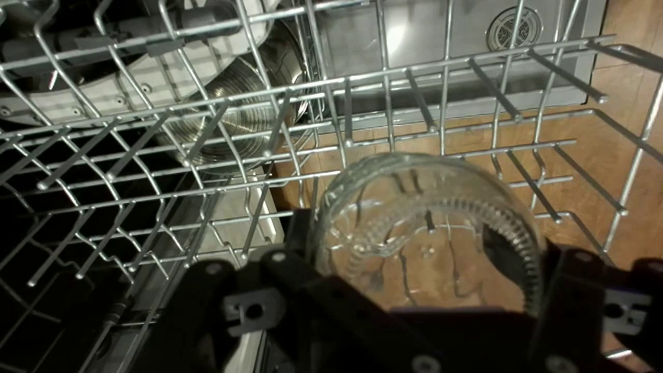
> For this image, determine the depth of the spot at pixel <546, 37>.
~61.4 cm
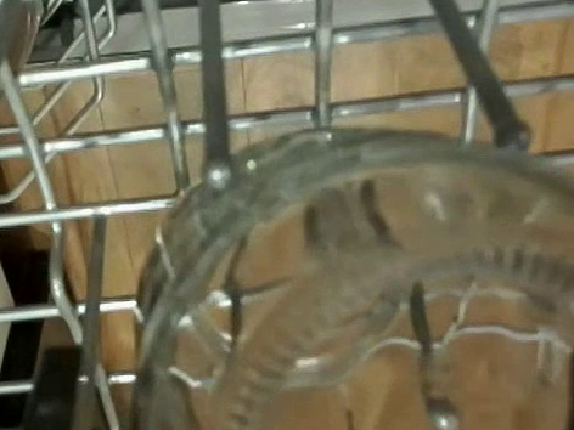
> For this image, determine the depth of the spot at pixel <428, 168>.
~12.7 cm
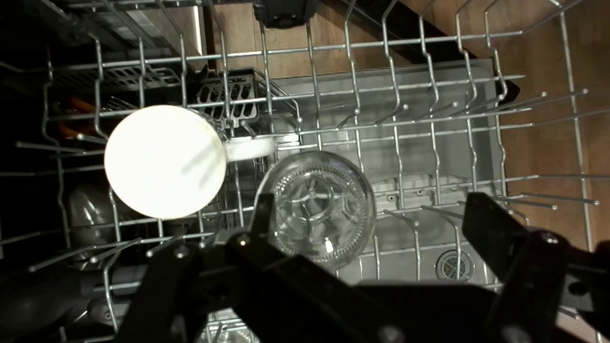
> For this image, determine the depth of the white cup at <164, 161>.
~24.4 cm
